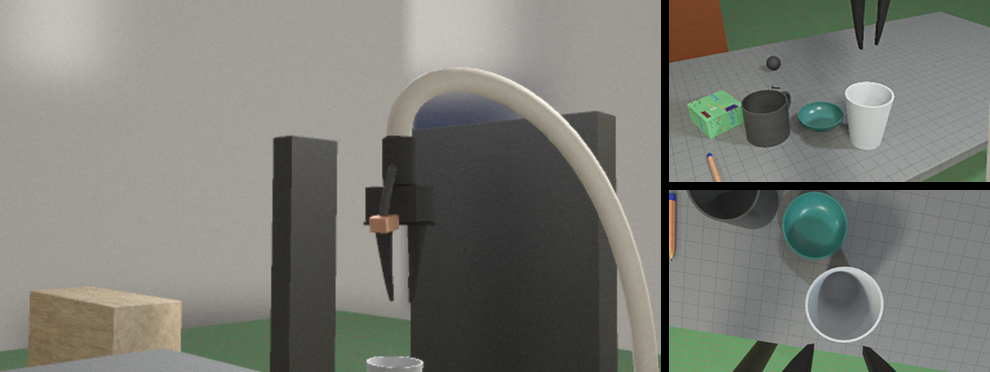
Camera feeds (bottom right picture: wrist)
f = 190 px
1. what in-plane offset gets the end effector aligned with the pencil @ (672, 224) in the wrist cam view
Tell me briefly.
Shift 26.0 cm to the left and 11.0 cm up.
2. Ignoring left-right and up-down, how far ahead of the fingers along the gripper's pointing direction is the pencil @ (672, 224)? Tell me briefly.
Roughly 19.9 cm.
